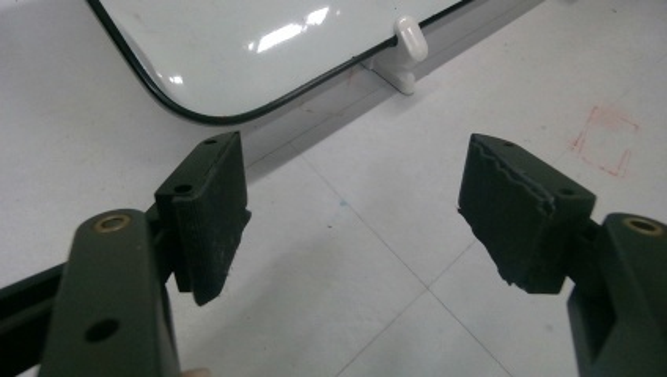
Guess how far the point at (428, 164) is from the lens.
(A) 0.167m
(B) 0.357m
(A)
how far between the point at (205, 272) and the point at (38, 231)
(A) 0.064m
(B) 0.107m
(B)
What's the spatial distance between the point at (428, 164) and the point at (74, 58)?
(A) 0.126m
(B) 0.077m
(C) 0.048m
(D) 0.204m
(D)
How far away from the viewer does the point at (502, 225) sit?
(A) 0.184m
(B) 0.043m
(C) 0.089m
(C)
